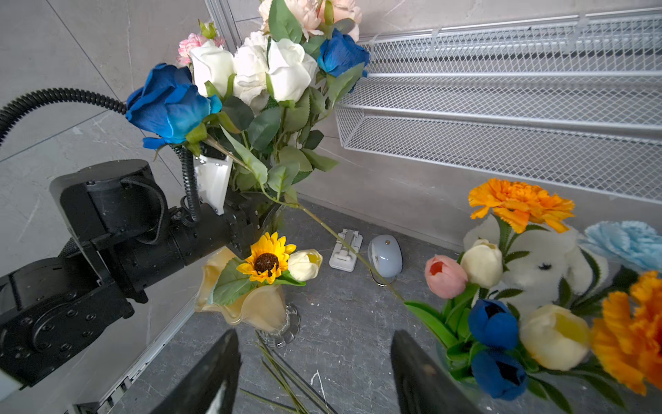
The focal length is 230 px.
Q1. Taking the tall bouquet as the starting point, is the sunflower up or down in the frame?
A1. Down

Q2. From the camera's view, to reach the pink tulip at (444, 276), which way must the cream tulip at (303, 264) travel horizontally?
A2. Right

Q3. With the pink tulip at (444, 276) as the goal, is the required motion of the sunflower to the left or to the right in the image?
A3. Right

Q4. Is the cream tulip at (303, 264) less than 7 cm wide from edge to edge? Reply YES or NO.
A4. YES

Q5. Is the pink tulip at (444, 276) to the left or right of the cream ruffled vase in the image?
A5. Right

